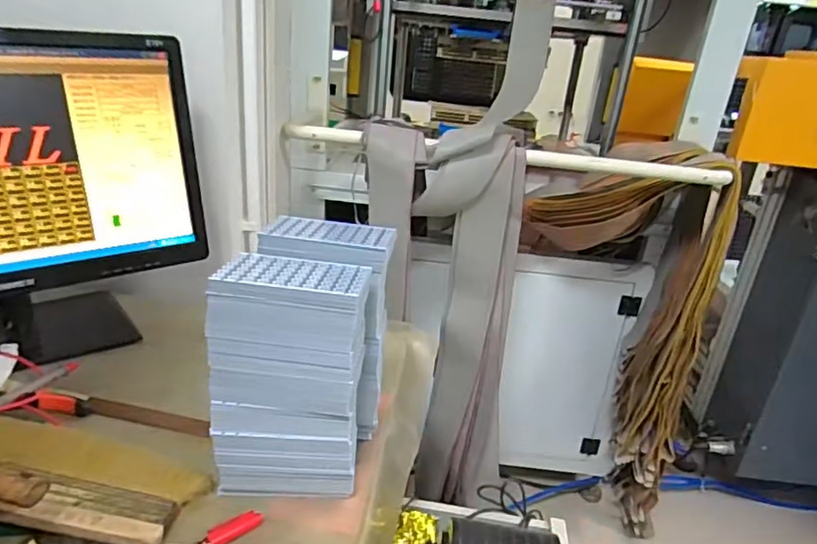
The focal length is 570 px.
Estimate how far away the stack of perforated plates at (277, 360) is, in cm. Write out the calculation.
Edges: (288, 257), (288, 495)
Real size ≈ 20.2 cm
Apparent size = 495 − 257 = 238 px
Distance from the camera = focal length × real size ÷ apparent size = 570 × 20.2 ÷ 238 = 48.4 cm
